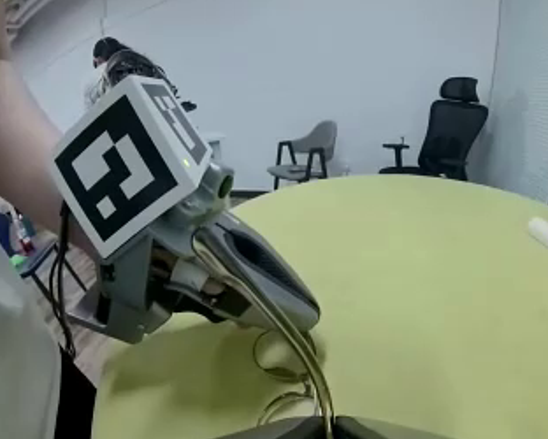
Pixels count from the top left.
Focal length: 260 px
The spot at [257, 99] has a depth from the camera of 2.5 metres.
Between the spot at [387, 137] and the spot at [299, 122], the distance is 0.8 metres.
Of the spot at [157, 120] and the spot at [482, 220], the one farther from the camera is the spot at [482, 220].
From the viewpoint, the spot at [262, 127] is farther than the spot at [334, 376] by approximately 2.4 metres.
